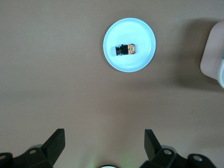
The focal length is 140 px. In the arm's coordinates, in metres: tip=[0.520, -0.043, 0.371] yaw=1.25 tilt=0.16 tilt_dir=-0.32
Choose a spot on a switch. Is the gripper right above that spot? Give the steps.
Switch: at (125, 50)
Where the gripper would land: (110, 77)
Error right in the image ≈ 0.056 m
Error up in the image ≈ 0.101 m
Image right, in the arm's axes = (cos(yaw), sin(yaw)) = (cos(1.25), sin(1.25)) = (0.315, 0.949)
Image up, in the arm's axes = (-sin(yaw), cos(yaw)) = (-0.949, 0.315)
Move = error right × image right + error up × image up = 0.056 × (0.315, 0.949) + 0.101 × (-0.949, 0.315) = (-0.078, 0.085) m
Goal = tip + move = (0.520, -0.043) + (-0.078, 0.085) = (0.442, 0.042) m
Length of the move = √((-0.078)² + 0.085²) = 0.115 m
Lined up (within 0.02 m)? 0.115 ≥ 0.02, so no
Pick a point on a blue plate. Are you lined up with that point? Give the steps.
Blue plate: at (143, 56)
Where the gripper would land: (110, 77)
Error right in the image ≈ 0.126 m
Error up in the image ≈ 0.079 m
Image right, in the arm's axes = (cos(yaw), sin(yaw)) = (cos(1.25), sin(1.25)) = (0.315, 0.949)
Image up, in the arm's axes = (-sin(yaw), cos(yaw)) = (-0.949, 0.315)
Move = error right × image right + error up × image up = 0.126 × (0.315, 0.949) + 0.079 × (-0.949, 0.315) = (-0.035, 0.144) m
Goal = tip + move = (0.520, -0.043) + (-0.035, 0.144) = (0.485, 0.101) m
Length of the move = √((-0.035)² + 0.144²) = 0.148 m
Lined up (within 0.02 m)? 0.148 ≥ 0.02, so no
